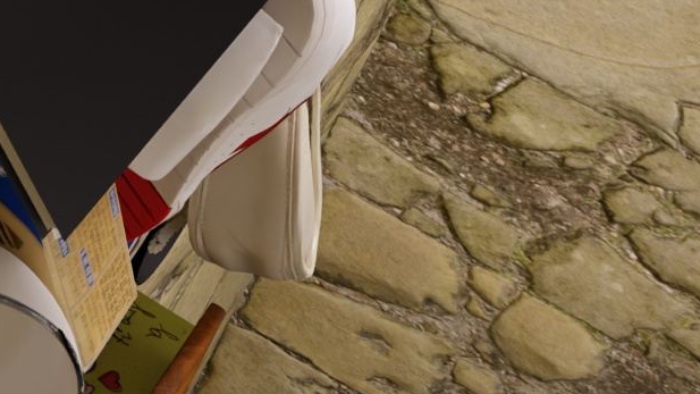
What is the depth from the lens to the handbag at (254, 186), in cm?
77.9
